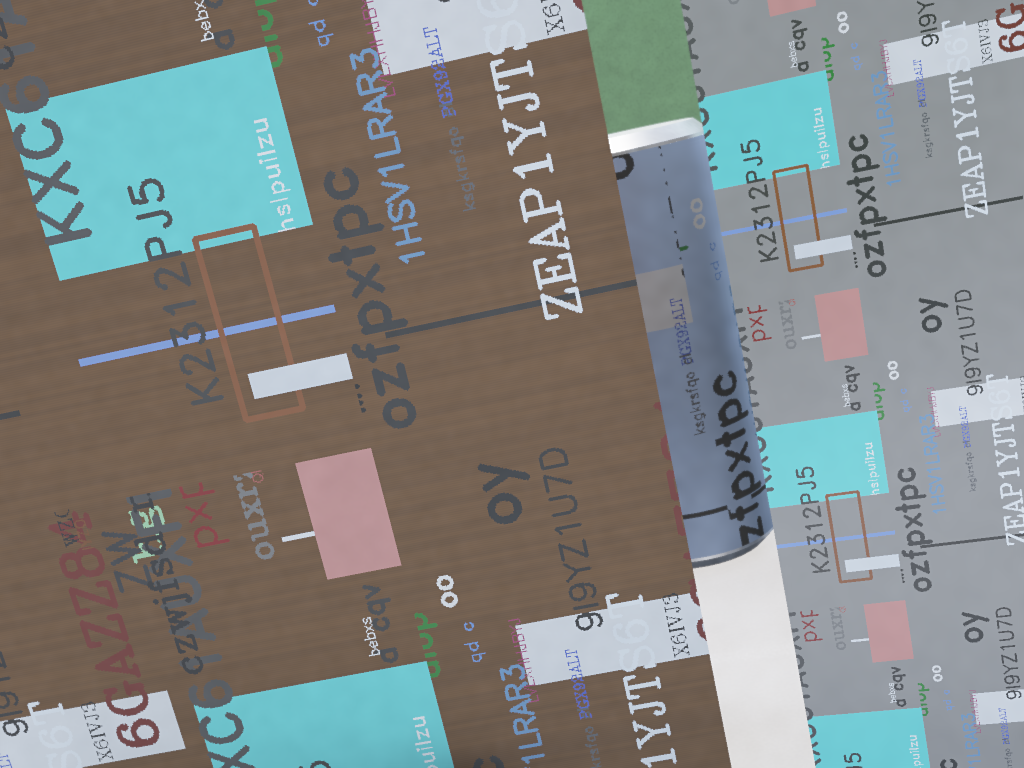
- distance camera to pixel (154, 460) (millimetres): 203
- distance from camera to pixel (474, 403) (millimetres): 198
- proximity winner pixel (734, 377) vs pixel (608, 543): pixel (608, 543)
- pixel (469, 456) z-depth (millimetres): 201
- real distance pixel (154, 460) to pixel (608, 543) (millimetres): 86
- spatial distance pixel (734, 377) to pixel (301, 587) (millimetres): 168
